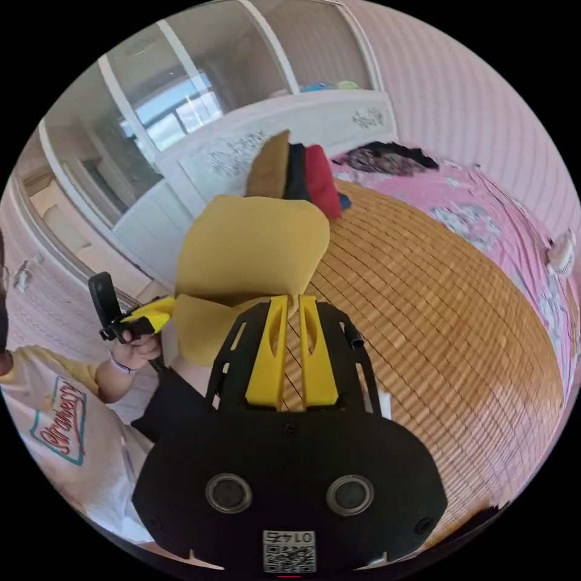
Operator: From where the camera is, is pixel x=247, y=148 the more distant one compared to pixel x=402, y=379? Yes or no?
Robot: Yes.
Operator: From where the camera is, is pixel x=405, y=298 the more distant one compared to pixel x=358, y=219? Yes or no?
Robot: No.
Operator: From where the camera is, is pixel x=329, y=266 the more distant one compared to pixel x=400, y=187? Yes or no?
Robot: No.
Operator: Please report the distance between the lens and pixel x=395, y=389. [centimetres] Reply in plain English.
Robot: From the viewpoint of this photo, pixel x=395, y=389 is 27.5 centimeters away.
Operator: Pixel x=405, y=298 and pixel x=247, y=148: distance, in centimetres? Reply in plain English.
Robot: Pixel x=405, y=298 and pixel x=247, y=148 sit about 98.8 centimeters from each other.
